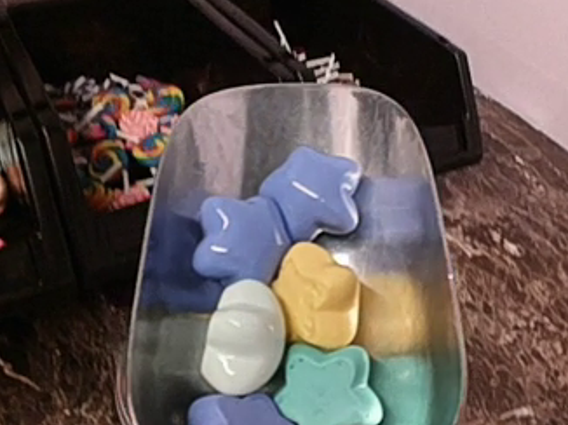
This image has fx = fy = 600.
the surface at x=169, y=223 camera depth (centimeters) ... 12
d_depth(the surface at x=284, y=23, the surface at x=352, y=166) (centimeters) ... 29
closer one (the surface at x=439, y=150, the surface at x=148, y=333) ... surface at x=148, y=333
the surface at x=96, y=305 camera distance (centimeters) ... 30
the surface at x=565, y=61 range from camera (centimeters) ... 50
